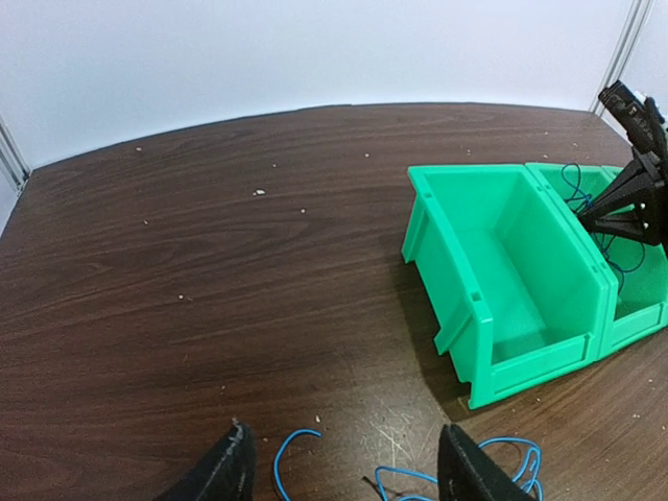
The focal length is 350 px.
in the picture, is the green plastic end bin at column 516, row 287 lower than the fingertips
nope

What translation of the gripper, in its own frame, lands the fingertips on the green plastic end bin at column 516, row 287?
right by 6.2 in, then down by 2.3 in, then forward by 7.8 in

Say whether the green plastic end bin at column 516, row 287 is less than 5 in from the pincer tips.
nope

